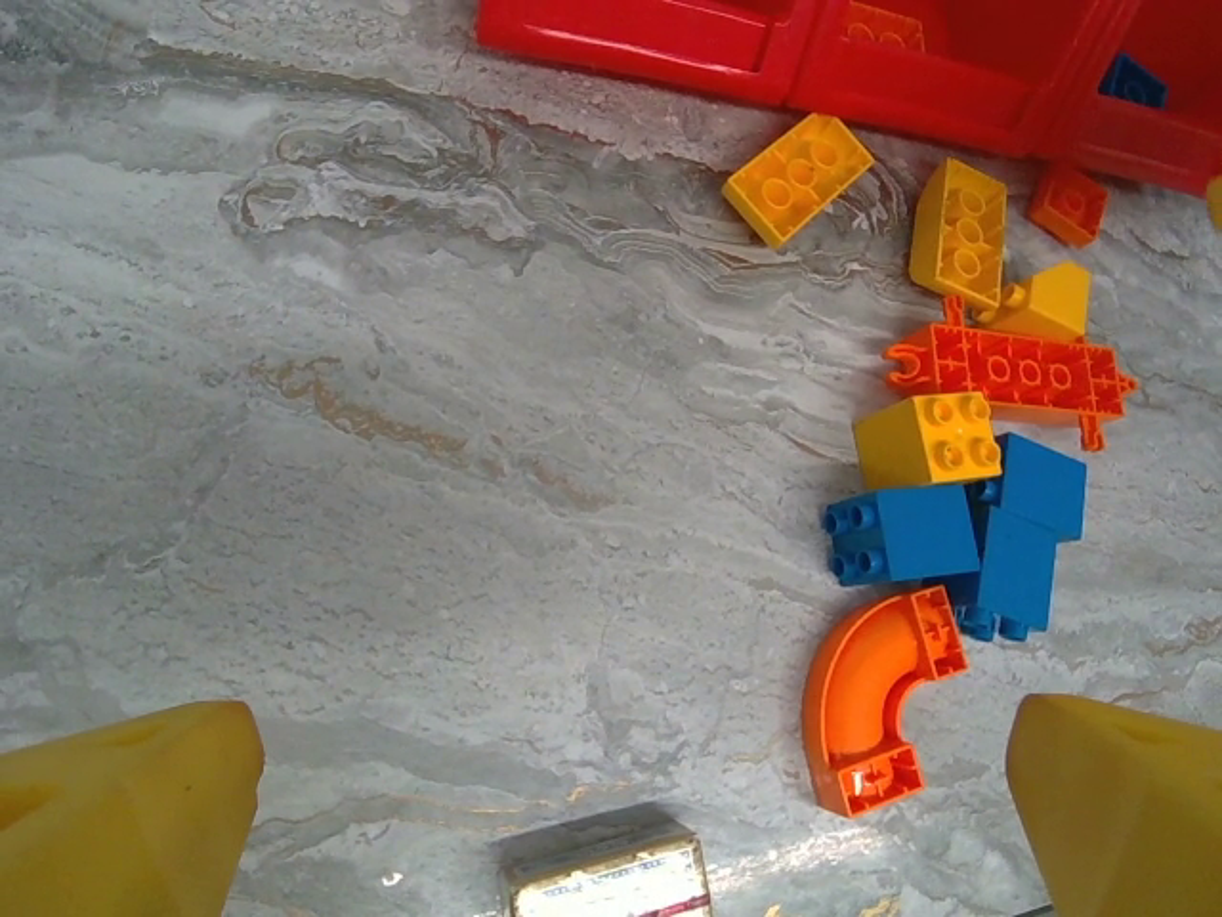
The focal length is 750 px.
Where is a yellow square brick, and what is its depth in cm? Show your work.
Position in the image: (930, 440)
Edge pixels: (856, 444), (993, 435)
Apparent size = √((993 − 856)² + (444 − 435)²) = 137 px
True size ≈ 4.9 cm
Distance from the camera = focal length × true size ÷ apparent size = 750 × 4.9 ÷ 137 = 26.8 cm
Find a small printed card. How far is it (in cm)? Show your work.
Position in the image: (608, 875)
Edge pixels: (503, 871), (703, 871)
Apparent size = 703 − 503 = 200 px
True size ≈ 6.0 cm
Distance from the camera = focal length × true size ÷ apparent size = 750 × 6.0 ÷ 200 = 22.5 cm
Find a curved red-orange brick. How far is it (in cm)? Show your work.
Position in the image: (871, 698)
Edge pixels: (834, 811), (916, 590)
Apparent size = √((916 − 834)² + (811 − 590)²) = 236 px
True size ≈ 8.1 cm
Distance from the camera = focal length × true size ÷ apparent size = 750 × 8.1 ÷ 236 = 25.7 cm
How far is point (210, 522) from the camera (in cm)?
22.4
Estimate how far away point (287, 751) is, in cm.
21.7
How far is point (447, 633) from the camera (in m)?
0.237
